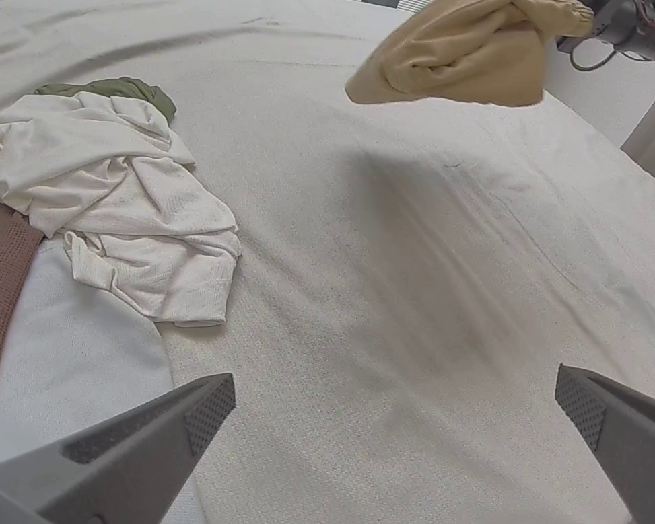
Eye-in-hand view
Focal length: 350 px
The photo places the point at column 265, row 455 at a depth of 8.4in.
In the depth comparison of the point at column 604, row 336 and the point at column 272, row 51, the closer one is the point at column 604, row 336.
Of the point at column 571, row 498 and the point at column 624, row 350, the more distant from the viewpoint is the point at column 624, row 350.
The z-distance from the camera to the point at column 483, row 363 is 11.4in.
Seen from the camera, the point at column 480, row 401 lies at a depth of 10.5in.
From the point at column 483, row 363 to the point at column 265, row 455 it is 7.7in.
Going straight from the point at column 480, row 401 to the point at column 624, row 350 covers 9.2in.
